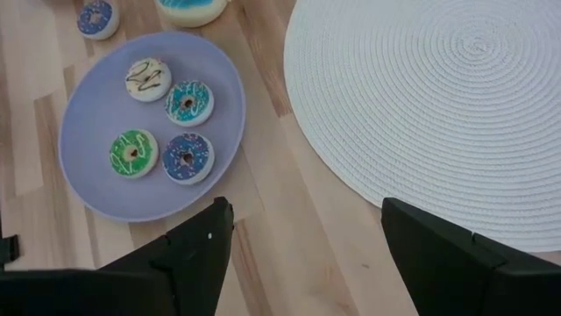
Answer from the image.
From the viewpoint of this photo, the blue donut @ (94, 17) is 33.6cm away.
A grasp on the blue-iced donut @ (188, 158) requires a jaw opening of about 4.8cm.
